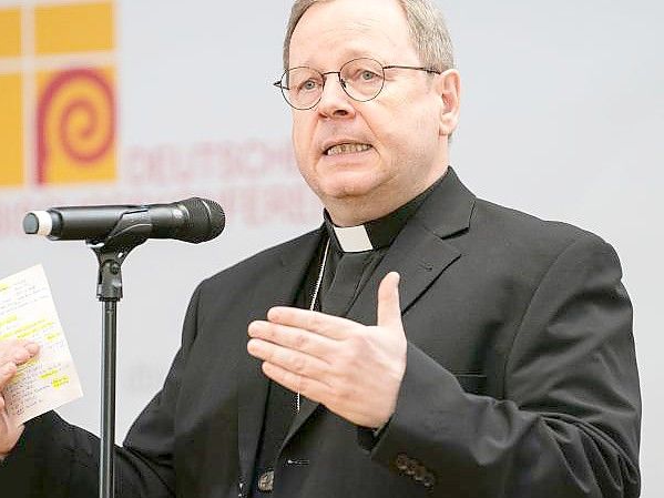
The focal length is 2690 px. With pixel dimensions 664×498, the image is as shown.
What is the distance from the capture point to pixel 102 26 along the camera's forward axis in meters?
9.76

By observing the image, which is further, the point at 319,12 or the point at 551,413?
the point at 319,12

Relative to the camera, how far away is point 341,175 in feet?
18.7

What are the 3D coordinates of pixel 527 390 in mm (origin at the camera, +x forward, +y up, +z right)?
(5021, -265, 364)

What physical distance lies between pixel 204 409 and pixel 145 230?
979 millimetres

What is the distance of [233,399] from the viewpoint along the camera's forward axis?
5.80m

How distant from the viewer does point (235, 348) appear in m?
5.98

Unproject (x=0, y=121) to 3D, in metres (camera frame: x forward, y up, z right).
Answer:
(9.96, 0.47, -1.23)

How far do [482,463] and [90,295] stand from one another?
538 centimetres

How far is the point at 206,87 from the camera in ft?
31.1

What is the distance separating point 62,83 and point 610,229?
251cm

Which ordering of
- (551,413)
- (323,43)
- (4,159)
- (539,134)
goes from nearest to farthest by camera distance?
(551,413), (323,43), (539,134), (4,159)

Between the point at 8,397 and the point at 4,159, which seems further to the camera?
the point at 4,159

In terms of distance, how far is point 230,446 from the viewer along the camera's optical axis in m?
5.73

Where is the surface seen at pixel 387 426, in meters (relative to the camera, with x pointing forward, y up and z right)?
(4.38, -0.29, 0.09)

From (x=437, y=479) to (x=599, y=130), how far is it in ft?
12.7

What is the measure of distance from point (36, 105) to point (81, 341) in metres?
0.89

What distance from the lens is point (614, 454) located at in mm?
4852

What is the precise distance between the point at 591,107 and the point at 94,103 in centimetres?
220

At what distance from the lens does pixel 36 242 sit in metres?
9.99

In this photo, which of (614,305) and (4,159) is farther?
(4,159)

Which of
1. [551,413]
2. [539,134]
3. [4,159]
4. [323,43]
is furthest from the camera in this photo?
[4,159]

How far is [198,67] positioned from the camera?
9.52 m
